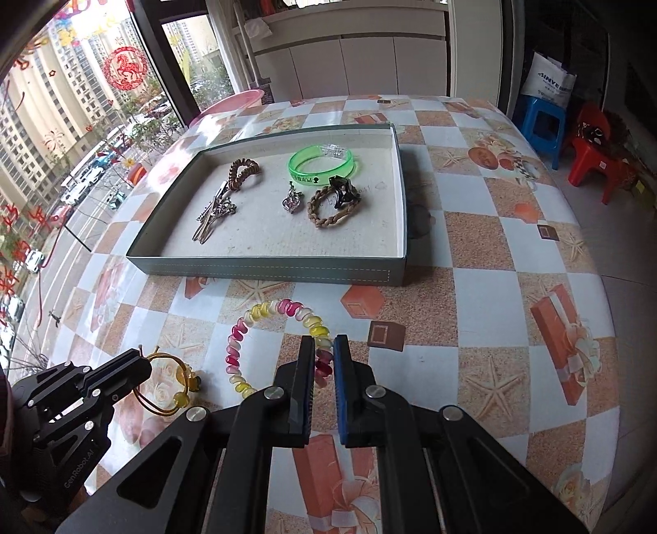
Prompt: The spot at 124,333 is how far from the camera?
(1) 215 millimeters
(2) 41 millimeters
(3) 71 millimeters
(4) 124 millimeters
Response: (1) 215 millimeters

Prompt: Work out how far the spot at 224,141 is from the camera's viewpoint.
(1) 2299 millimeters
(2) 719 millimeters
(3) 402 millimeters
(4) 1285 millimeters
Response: (3) 402 millimeters

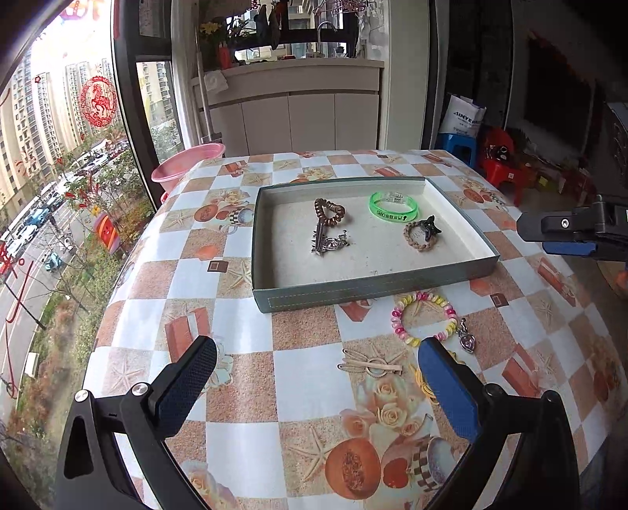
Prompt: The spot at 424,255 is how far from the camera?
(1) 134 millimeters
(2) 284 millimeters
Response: (2) 284 millimeters

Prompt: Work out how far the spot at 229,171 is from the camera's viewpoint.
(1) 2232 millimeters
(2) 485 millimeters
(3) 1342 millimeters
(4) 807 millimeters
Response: (2) 485 millimeters

